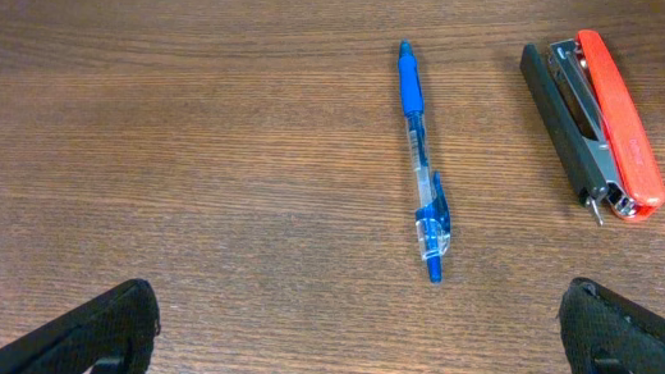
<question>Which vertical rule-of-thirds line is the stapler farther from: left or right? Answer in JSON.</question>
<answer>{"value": "left"}</answer>
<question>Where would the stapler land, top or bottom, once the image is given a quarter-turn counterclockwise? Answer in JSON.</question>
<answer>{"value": "top"}</answer>
